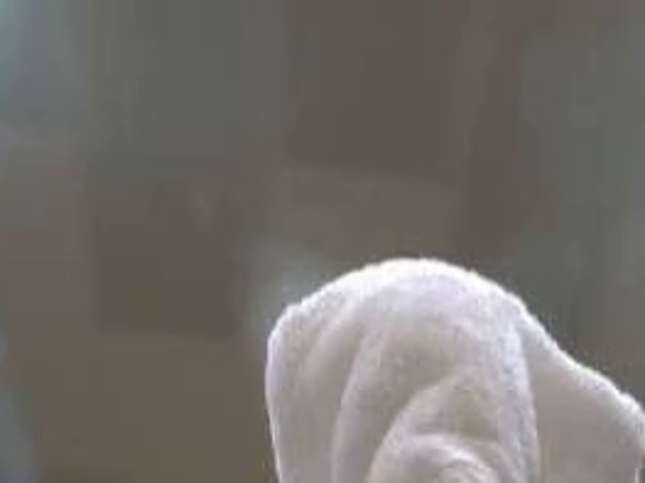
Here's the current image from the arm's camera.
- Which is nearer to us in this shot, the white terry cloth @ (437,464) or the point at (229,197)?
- The white terry cloth @ (437,464).
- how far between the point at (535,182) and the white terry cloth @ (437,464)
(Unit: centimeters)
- 100.8cm.
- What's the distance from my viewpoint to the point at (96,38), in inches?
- 43.5in.
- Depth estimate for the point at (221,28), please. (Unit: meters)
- 1.085m.
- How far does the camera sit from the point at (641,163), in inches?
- 44.1in.
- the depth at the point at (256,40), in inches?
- 42.8in.
